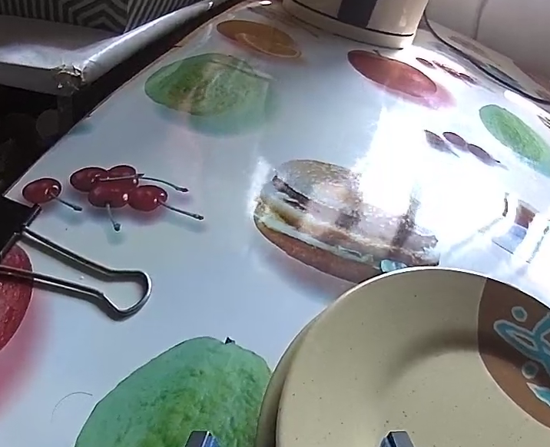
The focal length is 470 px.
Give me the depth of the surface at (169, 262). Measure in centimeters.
18.7 cm.
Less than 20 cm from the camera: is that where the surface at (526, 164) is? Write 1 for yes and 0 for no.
0
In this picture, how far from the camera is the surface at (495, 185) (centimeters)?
The depth is 29.8 cm.
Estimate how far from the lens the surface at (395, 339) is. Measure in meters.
Looks like 0.144 m.
